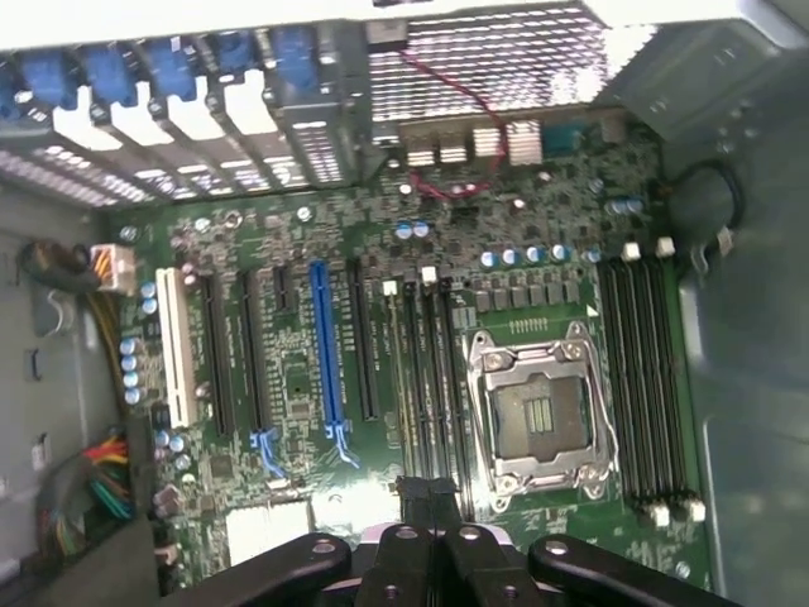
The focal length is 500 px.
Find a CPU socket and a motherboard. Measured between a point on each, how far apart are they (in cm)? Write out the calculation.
CPU socket: at (544, 429), depth ≈ 29.1 cm
Motherboard: at (330, 344), depth ≈ 28.1 cm
Difference in the image plane ≈ 13.3 cm
Depth difference = 29.1 - 28.1 = 1.0 cm
Total distance = sqrt(difference in the image plane^2 + depth difference^2) = sqrt(13.3^2 + 1.0^2) = 13.3 cm
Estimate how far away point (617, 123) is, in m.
0.28
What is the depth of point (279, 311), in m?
0.29
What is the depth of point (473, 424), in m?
0.29
